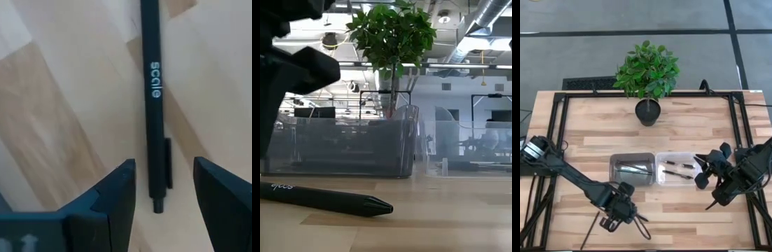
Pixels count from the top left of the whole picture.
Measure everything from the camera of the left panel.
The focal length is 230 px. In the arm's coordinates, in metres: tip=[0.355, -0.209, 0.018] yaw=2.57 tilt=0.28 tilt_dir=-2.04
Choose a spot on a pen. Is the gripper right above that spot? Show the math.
Pen: pixel (155, 98)
Going straight down, the gripper lands at: (162, 160)
Offset right in the image ≈ -0.005 m
Offset up in the image ≈ 0.035 m
Image right, in the arm's axes = (cos(yaw), sin(yaw)) = (cos(2.57), sin(2.57)) = (-0.841, 0.541)
Image up, in the arm's axes = (-sin(yaw), cos(yaw)) = (-0.541, -0.841)
Move = offset right × image right + offset up × image up = -0.005 × (-0.841, 0.541) + 0.035 × (-0.541, -0.841) = (-0.015, -0.032) m
New position = tip + move = (0.355, -0.209) + (-0.015, -0.032) = (0.340, -0.241) m
Length of the move = √((-0.015)² + (-0.032)²) = 0.035 m
Lined up (within 0.02 m)? 0.035 ≥ 0.02, so no
